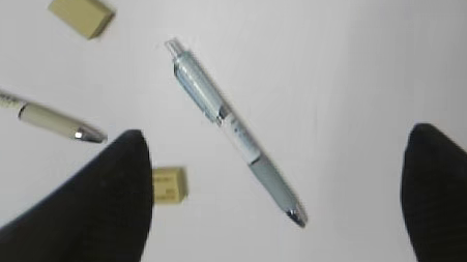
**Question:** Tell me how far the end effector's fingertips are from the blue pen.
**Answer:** 0.203 m

